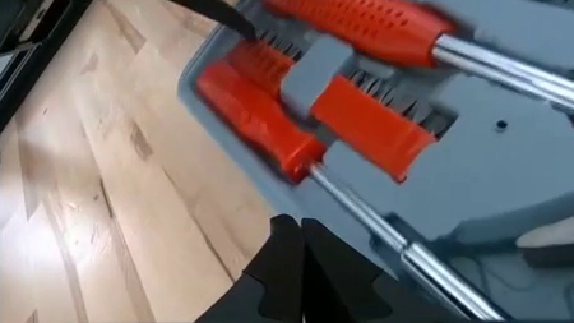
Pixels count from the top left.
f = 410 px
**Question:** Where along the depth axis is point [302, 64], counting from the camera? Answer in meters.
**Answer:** 0.18m

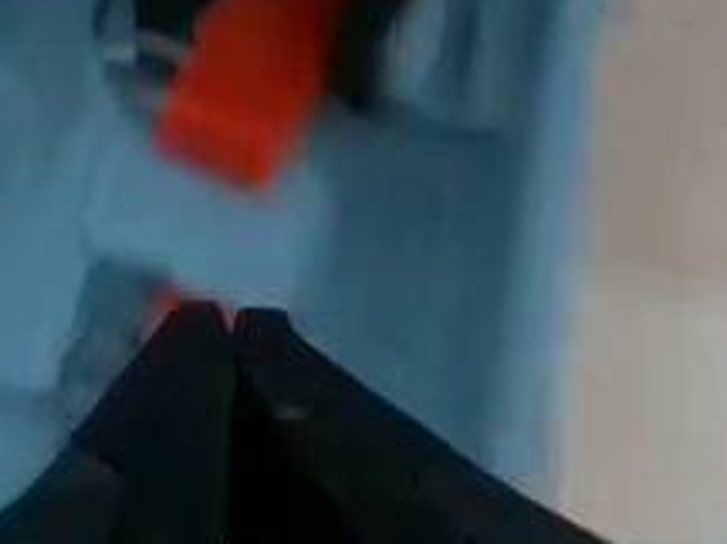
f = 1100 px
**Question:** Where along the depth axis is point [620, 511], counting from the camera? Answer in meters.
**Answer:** 0.18m

